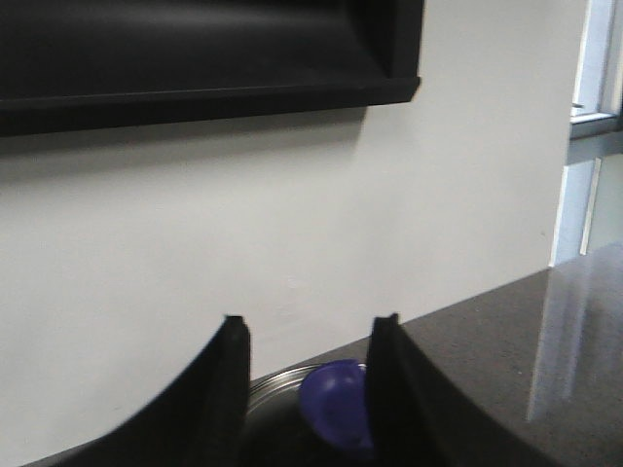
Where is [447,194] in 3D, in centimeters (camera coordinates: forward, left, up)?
(61.1, -17.2, 2.5)

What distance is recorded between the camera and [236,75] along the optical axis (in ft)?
1.20

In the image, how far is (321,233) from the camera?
20.40 inches

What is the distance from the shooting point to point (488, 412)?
19.56 inches

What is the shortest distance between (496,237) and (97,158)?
54.5 centimetres

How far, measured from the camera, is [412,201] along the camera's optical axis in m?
0.58

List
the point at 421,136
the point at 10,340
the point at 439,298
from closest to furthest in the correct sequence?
the point at 10,340 → the point at 421,136 → the point at 439,298

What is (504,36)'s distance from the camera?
58.2cm

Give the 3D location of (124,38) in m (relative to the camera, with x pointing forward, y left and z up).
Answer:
(0.329, 0.128, 0.119)

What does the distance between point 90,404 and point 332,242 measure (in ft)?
0.91

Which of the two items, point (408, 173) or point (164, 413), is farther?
point (408, 173)

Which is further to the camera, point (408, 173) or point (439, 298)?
point (439, 298)

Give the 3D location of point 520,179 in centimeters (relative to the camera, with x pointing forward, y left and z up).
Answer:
(68.4, -29.5, 4.9)

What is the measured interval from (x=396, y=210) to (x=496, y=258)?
23.1 cm

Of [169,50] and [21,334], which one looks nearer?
[169,50]

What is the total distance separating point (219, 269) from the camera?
1.518 feet

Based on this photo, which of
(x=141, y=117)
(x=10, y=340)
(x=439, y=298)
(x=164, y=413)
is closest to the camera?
(x=164, y=413)

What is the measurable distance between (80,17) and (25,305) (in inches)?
8.81

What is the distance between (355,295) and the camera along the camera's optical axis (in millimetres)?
573

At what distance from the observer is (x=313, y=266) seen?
525mm

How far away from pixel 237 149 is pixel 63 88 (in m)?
0.16

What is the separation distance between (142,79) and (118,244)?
148 mm

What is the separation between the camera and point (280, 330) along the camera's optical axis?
52.6cm
